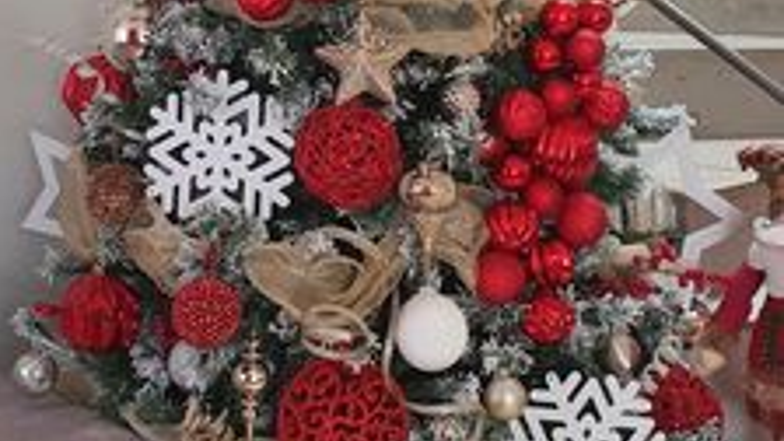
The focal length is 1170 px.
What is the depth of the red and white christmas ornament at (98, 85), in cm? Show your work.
Edges: (61, 100), (127, 73)
Real span ≈ 9.2 cm
Span in the image = sqrt((127 - 61)^2 + (100 - 73)^2) = 71 px
Depth = focal length * real span / span in the image = 1170 * 9.2 / 71 = 151.6 cm
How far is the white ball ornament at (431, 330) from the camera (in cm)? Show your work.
Edges: (431, 285), (431, 374)
Real span ≈ 9.1 cm
Span in the image = 374 - 285 = 89 px
Depth = focal length * real span / span in the image = 1170 * 9.1 / 89 = 119.6 cm
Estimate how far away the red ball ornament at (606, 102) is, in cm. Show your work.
Edges: (606, 78), (606, 132)
Real span ≈ 5.9 cm
Span in the image = 132 - 78 = 54 px
Depth = focal length * real span / span in the image = 1170 * 5.9 / 54 = 127.8 cm
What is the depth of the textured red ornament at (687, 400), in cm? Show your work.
Edges: (650, 401), (719, 401)
Real span ≈ 7.9 cm
Span in the image = 719 - 650 = 69 px
Depth = focal length * real span / span in the image = 1170 * 7.9 / 69 = 134.0 cm
